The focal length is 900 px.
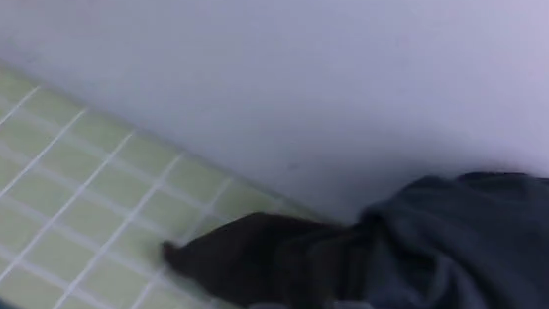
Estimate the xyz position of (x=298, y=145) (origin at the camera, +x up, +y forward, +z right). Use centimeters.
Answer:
(0.8, 72.4, 2.0)

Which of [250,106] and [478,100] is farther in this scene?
[250,106]

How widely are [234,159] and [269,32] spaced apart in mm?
159

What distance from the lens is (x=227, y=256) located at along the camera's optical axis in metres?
0.690

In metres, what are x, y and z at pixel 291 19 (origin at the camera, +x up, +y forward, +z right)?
(0.096, 0.633, 0.012)

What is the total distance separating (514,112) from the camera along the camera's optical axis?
603mm

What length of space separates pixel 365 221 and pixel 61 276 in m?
0.239

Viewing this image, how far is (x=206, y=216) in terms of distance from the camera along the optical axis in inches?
29.88

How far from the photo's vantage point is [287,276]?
65.8 cm

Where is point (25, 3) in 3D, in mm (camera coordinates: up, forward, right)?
(128, 759, -210)

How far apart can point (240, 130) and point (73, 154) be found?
0.151 metres

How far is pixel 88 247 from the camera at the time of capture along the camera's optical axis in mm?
718

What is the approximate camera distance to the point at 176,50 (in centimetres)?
71.2

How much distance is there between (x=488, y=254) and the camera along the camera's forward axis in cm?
58.0

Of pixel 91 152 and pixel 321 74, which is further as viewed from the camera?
pixel 91 152

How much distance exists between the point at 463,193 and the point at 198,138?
0.846 ft

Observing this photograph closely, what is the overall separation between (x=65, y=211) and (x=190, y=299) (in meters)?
0.131

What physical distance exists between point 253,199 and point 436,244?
0.226 meters

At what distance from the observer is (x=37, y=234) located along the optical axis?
0.718m

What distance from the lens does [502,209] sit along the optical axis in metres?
0.593
